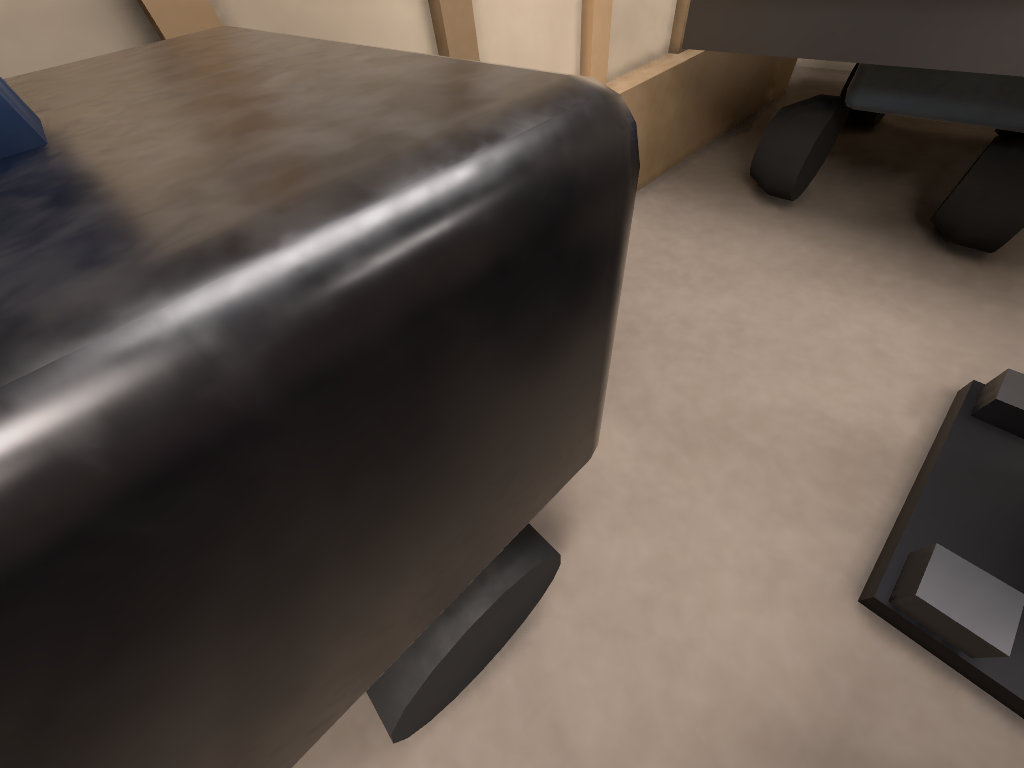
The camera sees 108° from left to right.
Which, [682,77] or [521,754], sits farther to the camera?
[682,77]

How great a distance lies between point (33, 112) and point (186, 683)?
0.438 meters

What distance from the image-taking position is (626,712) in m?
0.685

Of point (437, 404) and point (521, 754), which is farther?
point (521, 754)

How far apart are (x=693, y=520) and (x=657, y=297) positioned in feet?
2.621

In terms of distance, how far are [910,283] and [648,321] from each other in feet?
2.901

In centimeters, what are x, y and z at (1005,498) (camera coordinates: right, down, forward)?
(103.7, 24.1, 78.9)

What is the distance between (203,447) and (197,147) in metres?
0.186

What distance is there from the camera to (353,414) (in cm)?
18.2

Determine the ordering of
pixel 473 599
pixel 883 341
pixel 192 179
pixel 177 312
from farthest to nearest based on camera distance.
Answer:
pixel 883 341 → pixel 473 599 → pixel 192 179 → pixel 177 312

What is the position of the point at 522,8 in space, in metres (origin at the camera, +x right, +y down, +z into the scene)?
(0.031, -1.117, 1.117)

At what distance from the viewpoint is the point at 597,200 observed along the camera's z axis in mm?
227

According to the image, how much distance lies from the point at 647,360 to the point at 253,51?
1088mm

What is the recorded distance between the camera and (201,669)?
0.666 feet

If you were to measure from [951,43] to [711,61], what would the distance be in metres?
1.000

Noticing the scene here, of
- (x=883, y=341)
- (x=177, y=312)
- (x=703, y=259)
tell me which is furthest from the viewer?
(x=703, y=259)

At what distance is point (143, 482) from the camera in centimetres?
13.2

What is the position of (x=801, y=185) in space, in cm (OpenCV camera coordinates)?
(121.8, -83.5, 157.9)

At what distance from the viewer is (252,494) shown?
0.544 ft

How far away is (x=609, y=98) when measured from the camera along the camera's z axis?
8.72 inches

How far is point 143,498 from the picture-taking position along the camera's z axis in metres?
0.134

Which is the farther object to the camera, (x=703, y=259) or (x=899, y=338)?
(x=703, y=259)

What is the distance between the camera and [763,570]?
79.9 cm
